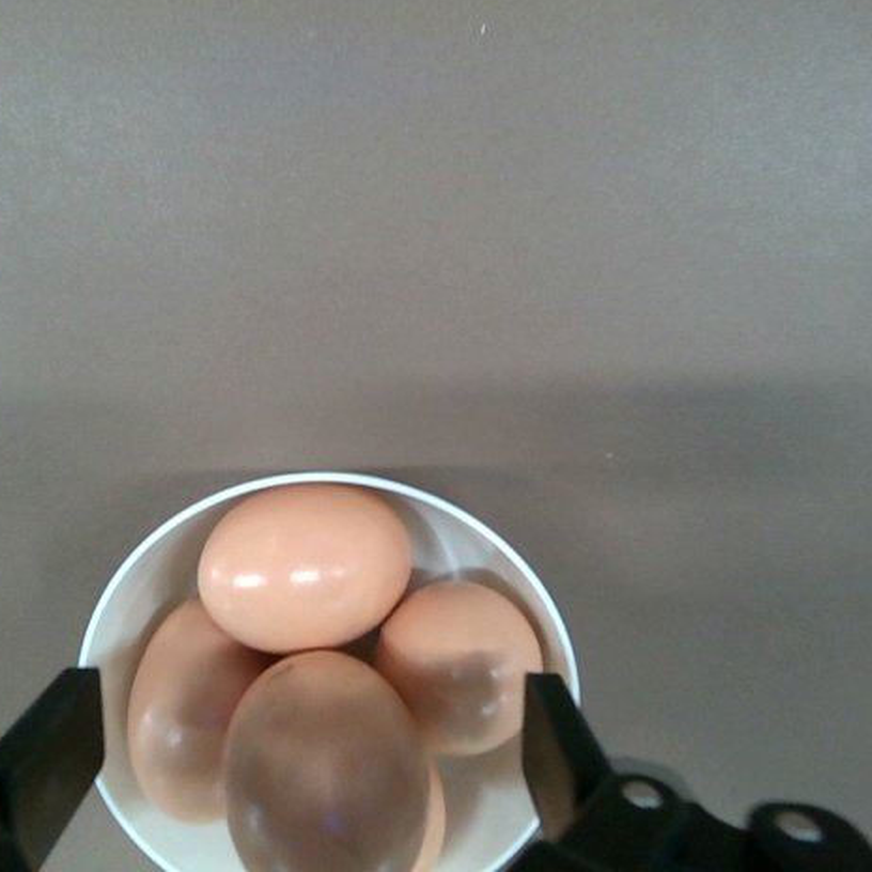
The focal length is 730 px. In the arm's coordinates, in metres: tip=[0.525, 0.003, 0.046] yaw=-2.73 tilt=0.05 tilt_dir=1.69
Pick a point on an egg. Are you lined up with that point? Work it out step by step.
Egg: pixel (307, 562)
Where the gripper would land: (319, 688)
Gap right in the image ≈ -0.003 m
Gap up in the image ≈ 0.029 m
Image right, in the arm's axes = (cos(yaw), sin(yaw)) = (cos(-2.73), sin(-2.73)) = (-0.916, -0.400)
Image up, in the arm's axes = (-sin(yaw), cos(yaw)) = (0.400, -0.916)
Move = gap right · image right + gap up · image up = -0.003 · (-0.916, -0.400) + 0.029 · (0.400, -0.916) = (0.014, -0.025) m
Goal = tip + move = (0.525, 0.003) + (0.014, -0.025) = (0.539, -0.022) m
Length of the move = √(0.014² + (-0.025)²) = 0.029 m
Lined up (within 0.02 m)? 0.029 ≥ 0.02, so no
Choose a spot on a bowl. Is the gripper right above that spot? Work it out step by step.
Bowl: pixel (489, 810)
Where the gripper would land: (319, 688)
Gap right in the image ≈ 0.042 m
Gap up in the image ≈ -0.044 m
Image right, in the arm's axes = (cos(yaw), sin(yaw)) = (cos(-2.73), sin(-2.73)) = (-0.916, -0.400)
Image up, in the arm's axes = (-sin(yaw), cos(yaw)) = (0.400, -0.916)
Move = gap right · image right + gap up · image up = 0.042 · (-0.916, -0.400) + (-0.044) · (0.400, -0.916) = (-0.056, 0.024) m
Goal = tip + move = (0.525, 0.003) + (-0.056, 0.024) = (0.469, 0.027) m
Length of the move = √((-0.056)² + 0.024²) = 0.061 m
Lined up (within 0.02 m)? 0.061 ≥ 0.02, so no
